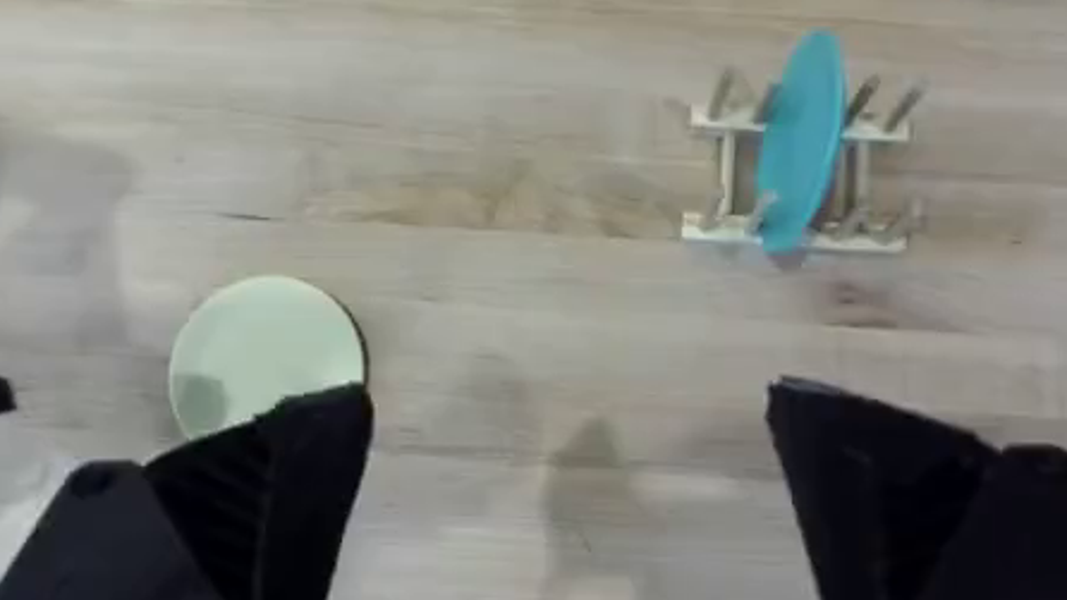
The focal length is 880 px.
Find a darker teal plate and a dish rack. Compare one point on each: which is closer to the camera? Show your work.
Darker teal plate: at (807, 135), depth ≈ 43.9 cm
Dish rack: at (730, 228), depth ≈ 50.3 cm
Compare the depths: 43.9 < 50.3
Answer: darker teal plate
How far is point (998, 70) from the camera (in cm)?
52.7
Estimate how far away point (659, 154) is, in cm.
52.8
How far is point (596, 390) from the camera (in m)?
0.507
